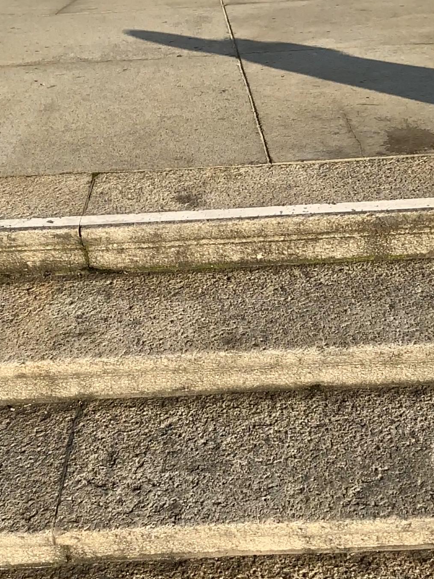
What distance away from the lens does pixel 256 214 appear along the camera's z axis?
5.12 feet

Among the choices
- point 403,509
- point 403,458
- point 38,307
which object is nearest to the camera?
point 403,509

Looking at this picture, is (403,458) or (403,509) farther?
(403,458)

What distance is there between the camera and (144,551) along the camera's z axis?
1221 millimetres

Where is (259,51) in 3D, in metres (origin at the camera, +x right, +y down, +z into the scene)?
(0.19, -1.07, 3.07)

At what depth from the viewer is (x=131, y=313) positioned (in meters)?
1.49

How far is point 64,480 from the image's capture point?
4.12ft

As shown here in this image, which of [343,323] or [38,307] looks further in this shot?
[38,307]

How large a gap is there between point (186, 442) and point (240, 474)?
136 mm

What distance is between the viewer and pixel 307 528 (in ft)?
3.84

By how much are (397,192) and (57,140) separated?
105 cm

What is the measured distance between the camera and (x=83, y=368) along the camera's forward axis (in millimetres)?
1379

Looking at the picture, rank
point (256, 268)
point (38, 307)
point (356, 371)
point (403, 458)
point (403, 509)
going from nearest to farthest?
point (403, 509)
point (403, 458)
point (356, 371)
point (38, 307)
point (256, 268)

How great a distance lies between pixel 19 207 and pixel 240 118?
2.90 ft

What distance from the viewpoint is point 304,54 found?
2.99 meters

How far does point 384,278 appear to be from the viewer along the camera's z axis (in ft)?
5.17

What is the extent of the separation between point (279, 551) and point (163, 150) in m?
1.19

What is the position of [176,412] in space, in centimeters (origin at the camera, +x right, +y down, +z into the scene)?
(-8, 26, 141)

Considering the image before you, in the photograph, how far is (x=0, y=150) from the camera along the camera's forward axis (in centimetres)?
203

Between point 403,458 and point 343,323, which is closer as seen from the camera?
point 403,458

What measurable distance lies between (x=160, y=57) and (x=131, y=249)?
174cm

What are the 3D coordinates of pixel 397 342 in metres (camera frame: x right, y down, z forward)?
(0.36, 0.11, 1.37)

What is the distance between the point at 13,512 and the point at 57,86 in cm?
193
